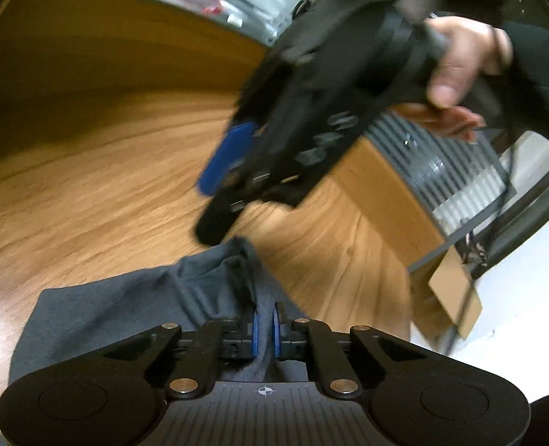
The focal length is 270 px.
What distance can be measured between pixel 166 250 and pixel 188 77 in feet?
1.044

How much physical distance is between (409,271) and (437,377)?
598 mm

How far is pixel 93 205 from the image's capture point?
179mm

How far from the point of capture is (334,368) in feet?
0.211

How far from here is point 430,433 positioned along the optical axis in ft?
0.116

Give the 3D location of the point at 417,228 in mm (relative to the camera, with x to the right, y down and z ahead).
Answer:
(315, 10, 539)

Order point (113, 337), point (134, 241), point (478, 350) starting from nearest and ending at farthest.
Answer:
point (113, 337)
point (134, 241)
point (478, 350)

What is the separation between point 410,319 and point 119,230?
47.5 cm

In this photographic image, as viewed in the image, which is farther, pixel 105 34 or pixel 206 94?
pixel 206 94

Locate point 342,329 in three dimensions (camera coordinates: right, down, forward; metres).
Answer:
(0.077, 0.120, 0.285)

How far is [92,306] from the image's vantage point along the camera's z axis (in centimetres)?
11.2

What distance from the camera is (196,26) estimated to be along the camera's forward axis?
0.293 meters

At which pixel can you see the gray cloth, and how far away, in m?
[122, 308], 0.129 m

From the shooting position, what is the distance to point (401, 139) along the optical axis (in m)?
0.496

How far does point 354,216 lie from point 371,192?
68mm

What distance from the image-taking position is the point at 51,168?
16.6cm

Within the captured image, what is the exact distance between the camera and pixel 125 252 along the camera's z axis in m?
0.177

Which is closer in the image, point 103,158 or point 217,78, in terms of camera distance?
point 103,158
